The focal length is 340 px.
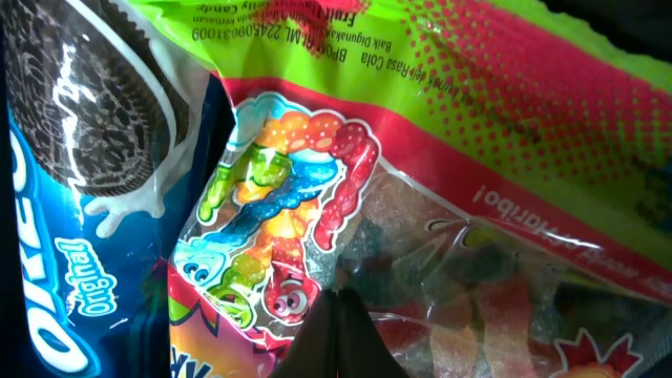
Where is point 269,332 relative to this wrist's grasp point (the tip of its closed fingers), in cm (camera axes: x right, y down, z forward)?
(-1.8, 0.7, 0.3)

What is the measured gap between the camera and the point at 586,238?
0.080m

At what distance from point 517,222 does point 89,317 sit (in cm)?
11.9

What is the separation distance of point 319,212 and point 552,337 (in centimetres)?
7.0

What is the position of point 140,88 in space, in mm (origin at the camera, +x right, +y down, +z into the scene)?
(-38, -19, 66)

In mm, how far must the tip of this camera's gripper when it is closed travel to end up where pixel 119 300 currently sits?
61

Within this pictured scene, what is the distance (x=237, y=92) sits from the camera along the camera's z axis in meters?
0.071

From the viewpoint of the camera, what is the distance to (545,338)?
0.089m

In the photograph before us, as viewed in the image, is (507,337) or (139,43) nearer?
(139,43)

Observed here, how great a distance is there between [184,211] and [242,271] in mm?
22

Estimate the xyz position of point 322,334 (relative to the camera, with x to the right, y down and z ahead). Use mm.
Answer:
(-2, 30, 69)

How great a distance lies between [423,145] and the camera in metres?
0.076

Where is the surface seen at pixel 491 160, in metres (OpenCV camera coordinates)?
(0.036, -0.006, 0.076)

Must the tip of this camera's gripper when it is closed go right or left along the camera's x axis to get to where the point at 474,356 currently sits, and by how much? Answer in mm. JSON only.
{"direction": "right", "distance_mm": 39}

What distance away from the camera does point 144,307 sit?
0.335 feet

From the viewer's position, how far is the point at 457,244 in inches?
3.34

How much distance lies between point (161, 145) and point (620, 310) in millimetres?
121

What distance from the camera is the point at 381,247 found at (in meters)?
0.086

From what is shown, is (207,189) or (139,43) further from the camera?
(207,189)

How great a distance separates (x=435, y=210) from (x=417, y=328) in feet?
0.117

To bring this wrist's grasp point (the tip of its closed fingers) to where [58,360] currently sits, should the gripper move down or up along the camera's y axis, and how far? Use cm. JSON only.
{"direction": "down", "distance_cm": 2.0}

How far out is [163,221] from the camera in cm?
8.8

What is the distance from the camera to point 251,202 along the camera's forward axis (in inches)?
3.31

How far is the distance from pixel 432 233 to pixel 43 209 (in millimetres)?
94
